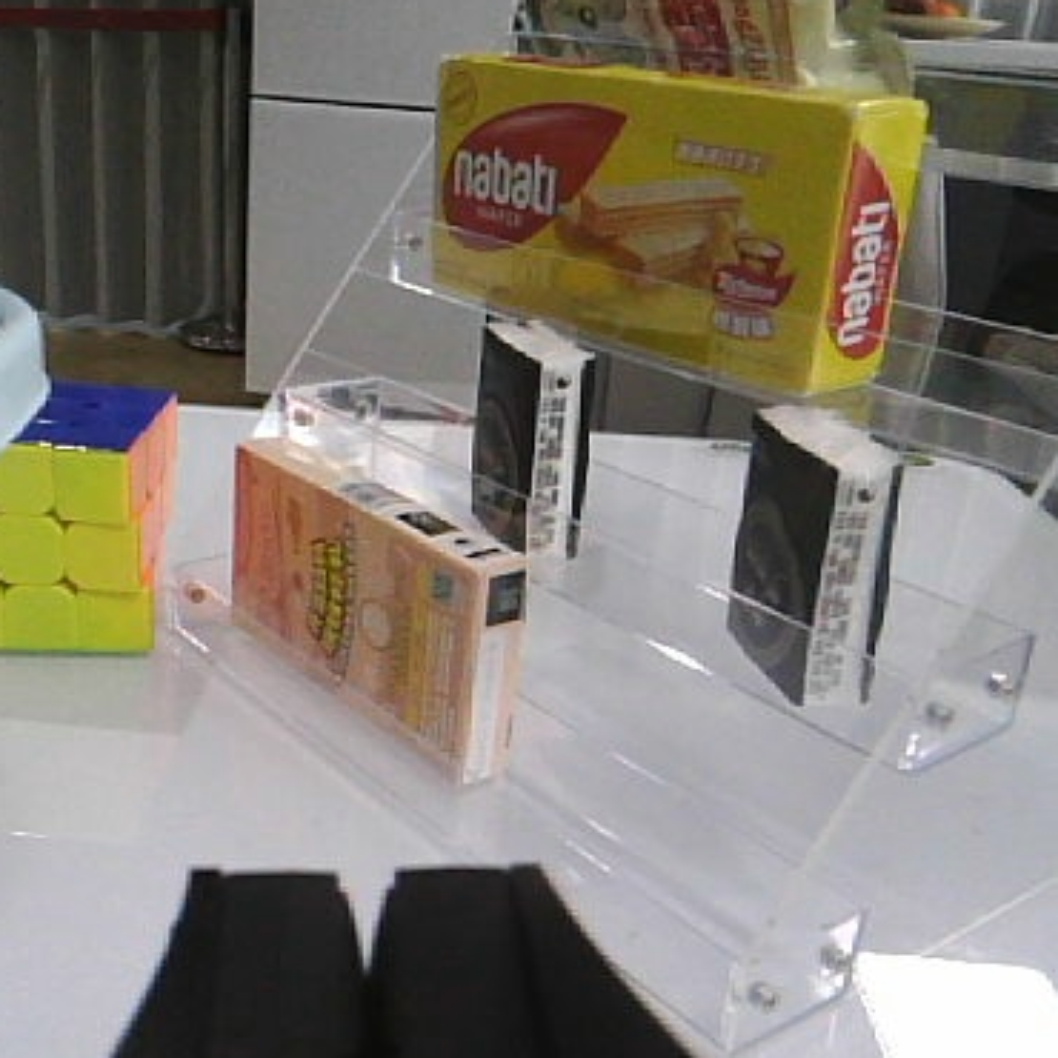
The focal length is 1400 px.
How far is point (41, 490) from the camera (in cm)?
54.7
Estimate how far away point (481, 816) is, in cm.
48.7
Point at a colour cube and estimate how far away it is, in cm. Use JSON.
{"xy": [67, 513], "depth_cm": 55.1}
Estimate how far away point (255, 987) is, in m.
0.098
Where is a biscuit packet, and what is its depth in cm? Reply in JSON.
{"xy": [784, 12], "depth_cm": 47.5}
